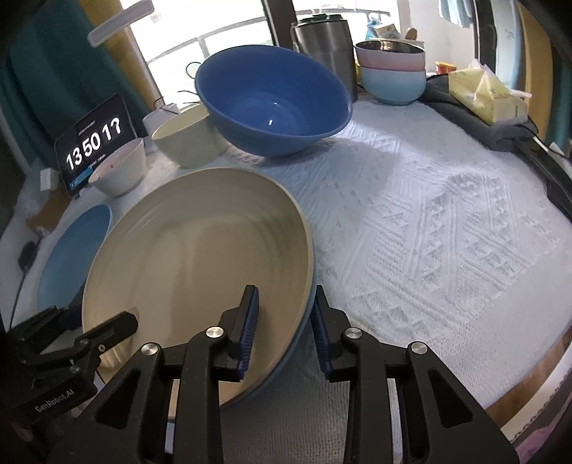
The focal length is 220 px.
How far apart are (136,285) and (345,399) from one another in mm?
176

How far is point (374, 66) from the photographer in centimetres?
22.9

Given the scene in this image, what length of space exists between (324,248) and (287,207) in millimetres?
38

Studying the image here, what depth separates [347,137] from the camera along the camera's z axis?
0.235m

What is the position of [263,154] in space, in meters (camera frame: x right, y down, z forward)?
(-0.020, -0.078, 0.209)

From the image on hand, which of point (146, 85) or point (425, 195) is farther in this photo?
point (146, 85)

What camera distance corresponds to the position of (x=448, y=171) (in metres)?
0.162

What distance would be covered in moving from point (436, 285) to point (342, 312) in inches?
2.80

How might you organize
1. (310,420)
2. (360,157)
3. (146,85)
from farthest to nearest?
(146,85) > (360,157) > (310,420)

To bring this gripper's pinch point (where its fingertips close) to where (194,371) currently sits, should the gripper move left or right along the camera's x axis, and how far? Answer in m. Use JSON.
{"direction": "left", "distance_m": 0.029}

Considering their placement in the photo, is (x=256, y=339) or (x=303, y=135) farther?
(x=303, y=135)

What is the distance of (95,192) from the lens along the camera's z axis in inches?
13.40

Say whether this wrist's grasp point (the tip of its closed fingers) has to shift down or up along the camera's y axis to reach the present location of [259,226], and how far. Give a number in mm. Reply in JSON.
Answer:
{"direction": "up", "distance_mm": 41}

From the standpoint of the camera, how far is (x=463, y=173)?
6.11 inches

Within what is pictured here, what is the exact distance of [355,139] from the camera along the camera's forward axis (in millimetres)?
228

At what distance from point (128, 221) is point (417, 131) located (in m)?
0.339

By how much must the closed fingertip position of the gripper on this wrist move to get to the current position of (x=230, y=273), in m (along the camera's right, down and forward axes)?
(-0.037, -0.009, 0.016)

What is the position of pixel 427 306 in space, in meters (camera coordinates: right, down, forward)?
(0.085, 0.043, 0.103)

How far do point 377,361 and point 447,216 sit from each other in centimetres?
13.5

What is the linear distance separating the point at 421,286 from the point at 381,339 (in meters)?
0.041

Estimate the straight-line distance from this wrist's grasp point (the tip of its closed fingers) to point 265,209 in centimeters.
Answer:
6.3

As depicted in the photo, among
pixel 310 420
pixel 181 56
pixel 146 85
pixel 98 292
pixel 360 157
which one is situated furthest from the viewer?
pixel 181 56

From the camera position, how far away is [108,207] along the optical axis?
222 mm

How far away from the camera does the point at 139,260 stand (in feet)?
0.549

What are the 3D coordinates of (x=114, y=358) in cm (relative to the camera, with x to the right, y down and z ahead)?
(-12.5, 9.3, 10.7)

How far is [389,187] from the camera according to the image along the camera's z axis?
169 millimetres

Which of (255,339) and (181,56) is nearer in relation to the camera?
(255,339)
